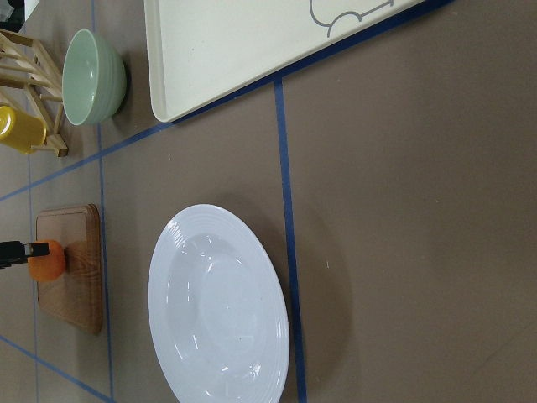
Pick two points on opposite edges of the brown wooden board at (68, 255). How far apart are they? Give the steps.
Real size ≈ 20.5 cm
Edge pixels: (67, 208), (70, 322)
Size in pixels = √((70 - 67)² + (322 - 208)²) = 114 px
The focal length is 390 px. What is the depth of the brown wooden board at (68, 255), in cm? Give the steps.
Depth = focal length · real size / size in pixels = 390 · 20.5 / 114 = 70.1 cm
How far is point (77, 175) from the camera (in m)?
0.707
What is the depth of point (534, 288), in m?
0.225
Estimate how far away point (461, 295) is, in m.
0.253
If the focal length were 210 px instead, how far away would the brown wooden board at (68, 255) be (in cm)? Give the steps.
Depth = focal length · real size / size in pixels = 210 · 20.5 / 114 = 37.8 cm
